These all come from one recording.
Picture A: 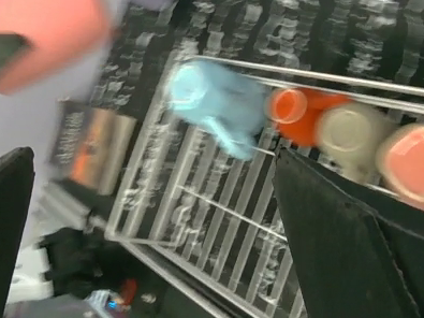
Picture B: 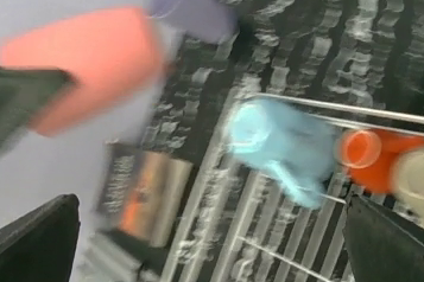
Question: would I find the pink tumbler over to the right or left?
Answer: left

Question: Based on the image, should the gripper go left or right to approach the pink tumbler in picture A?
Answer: left

